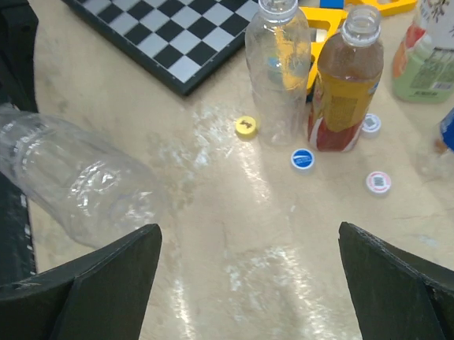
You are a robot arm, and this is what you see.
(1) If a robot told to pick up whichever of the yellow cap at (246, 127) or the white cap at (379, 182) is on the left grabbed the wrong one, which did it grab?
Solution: The white cap.
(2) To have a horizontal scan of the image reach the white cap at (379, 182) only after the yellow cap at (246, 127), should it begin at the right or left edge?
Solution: Left.
